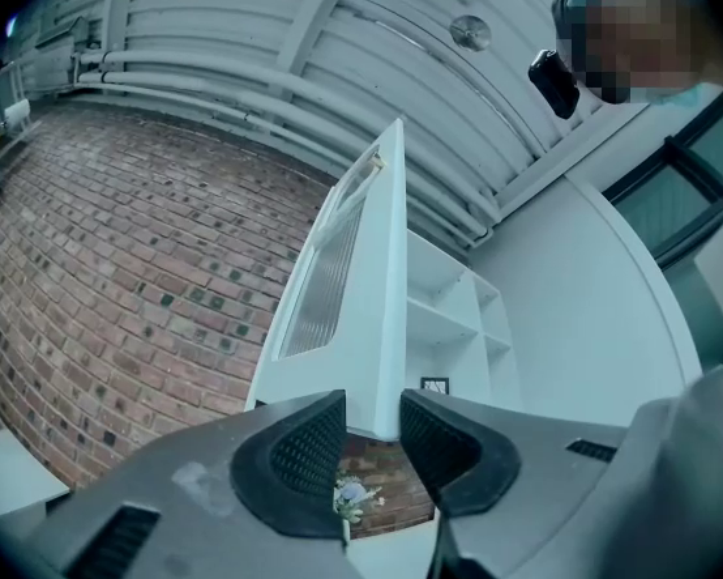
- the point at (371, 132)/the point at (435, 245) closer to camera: The point at (371, 132).
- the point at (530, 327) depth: 1.019 metres.
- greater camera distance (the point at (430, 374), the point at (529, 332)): The point at (529, 332).
